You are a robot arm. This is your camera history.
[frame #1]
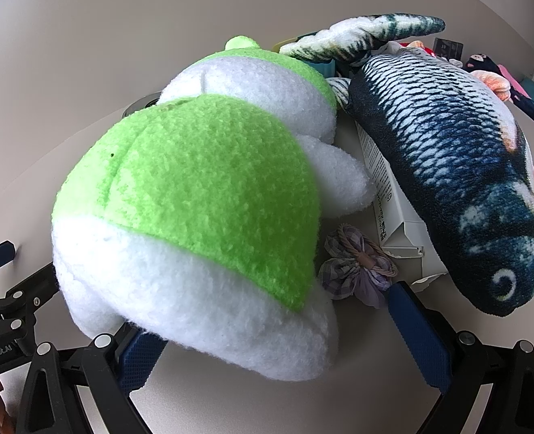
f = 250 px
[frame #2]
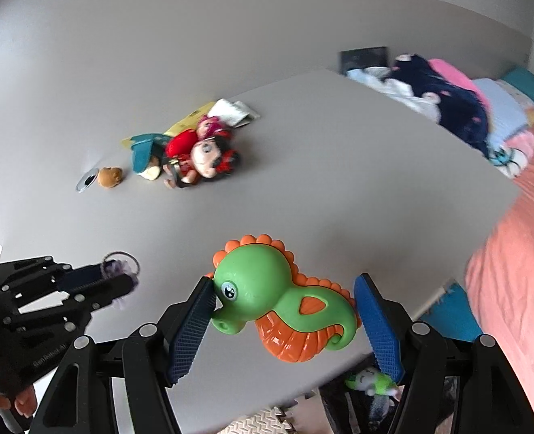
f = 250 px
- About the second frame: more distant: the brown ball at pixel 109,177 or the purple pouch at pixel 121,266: the brown ball
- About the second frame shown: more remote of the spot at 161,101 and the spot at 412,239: the spot at 161,101
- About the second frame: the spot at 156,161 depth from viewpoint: 0.330 meters
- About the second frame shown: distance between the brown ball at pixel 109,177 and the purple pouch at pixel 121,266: 0.241 meters
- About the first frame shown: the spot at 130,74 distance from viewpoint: 0.240 meters
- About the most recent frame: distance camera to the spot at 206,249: 0.247 meters
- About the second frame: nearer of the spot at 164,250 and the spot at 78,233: the spot at 164,250
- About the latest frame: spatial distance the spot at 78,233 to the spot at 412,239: 0.451 meters
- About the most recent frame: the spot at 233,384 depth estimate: 0.163 meters
